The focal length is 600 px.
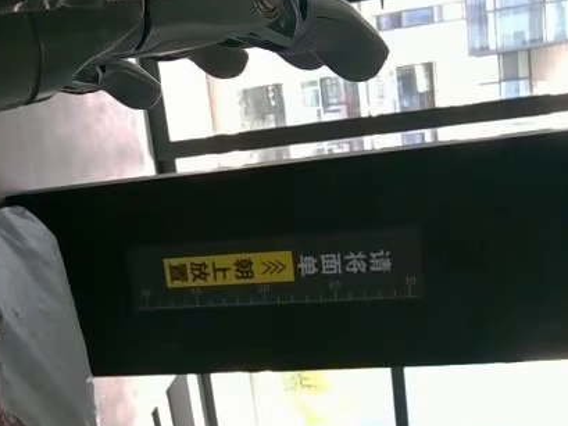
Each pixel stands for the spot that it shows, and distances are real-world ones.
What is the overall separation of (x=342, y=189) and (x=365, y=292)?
0.064 m

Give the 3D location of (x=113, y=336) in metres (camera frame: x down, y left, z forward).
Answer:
(0.083, 0.114, 0.389)

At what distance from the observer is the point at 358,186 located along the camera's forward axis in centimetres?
35.9

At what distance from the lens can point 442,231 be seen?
1.169 ft

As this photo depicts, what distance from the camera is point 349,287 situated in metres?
0.369

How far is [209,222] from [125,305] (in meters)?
0.080

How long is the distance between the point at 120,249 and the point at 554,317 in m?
0.263

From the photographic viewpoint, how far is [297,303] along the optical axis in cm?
37.4

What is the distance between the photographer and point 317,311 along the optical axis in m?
0.374

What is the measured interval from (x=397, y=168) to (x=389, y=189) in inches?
0.51

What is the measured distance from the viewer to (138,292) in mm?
384

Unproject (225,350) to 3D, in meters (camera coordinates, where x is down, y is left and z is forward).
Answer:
(0.089, 0.038, 0.383)

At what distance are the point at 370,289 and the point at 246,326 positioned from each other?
0.265 ft

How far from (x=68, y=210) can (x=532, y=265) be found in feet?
0.930

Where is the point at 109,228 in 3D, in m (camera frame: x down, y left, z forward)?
(0.010, 0.114, 0.380)

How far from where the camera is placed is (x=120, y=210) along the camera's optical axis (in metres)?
0.378

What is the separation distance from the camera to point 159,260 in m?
0.380

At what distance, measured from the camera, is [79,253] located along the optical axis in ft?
1.260
